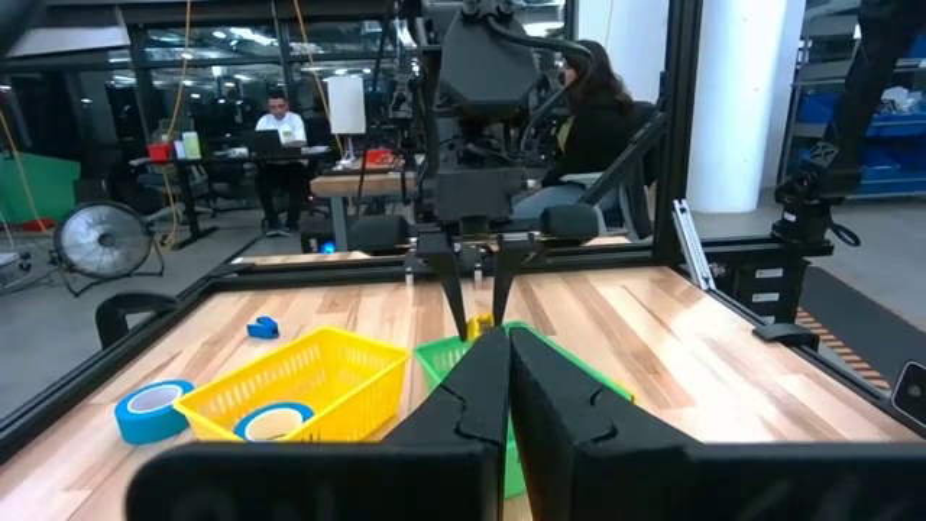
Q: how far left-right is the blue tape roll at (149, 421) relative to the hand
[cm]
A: Left: 27.4 cm.
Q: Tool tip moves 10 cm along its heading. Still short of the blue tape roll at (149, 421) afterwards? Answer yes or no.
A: Yes.
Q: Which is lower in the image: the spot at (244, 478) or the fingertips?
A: The spot at (244, 478).
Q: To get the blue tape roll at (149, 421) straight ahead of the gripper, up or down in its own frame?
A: Down.
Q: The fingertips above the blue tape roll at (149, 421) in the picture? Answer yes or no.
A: Yes.
